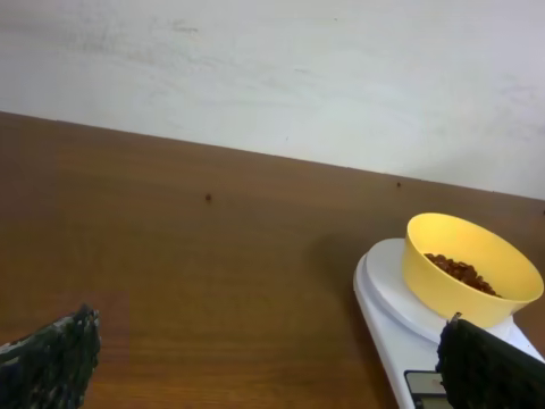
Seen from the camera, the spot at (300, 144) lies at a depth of 63cm.
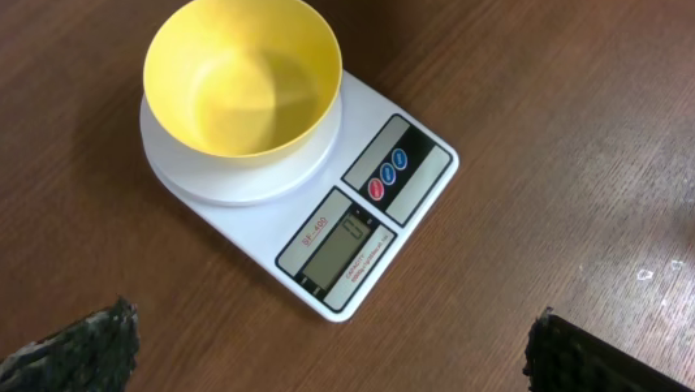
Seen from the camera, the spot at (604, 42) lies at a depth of 37cm.
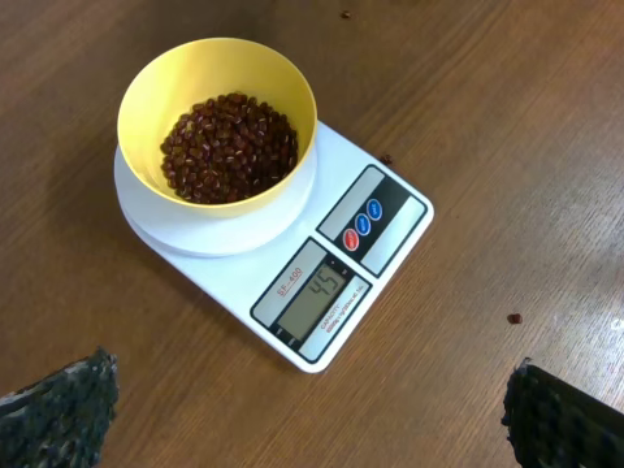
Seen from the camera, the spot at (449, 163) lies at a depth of 34cm.
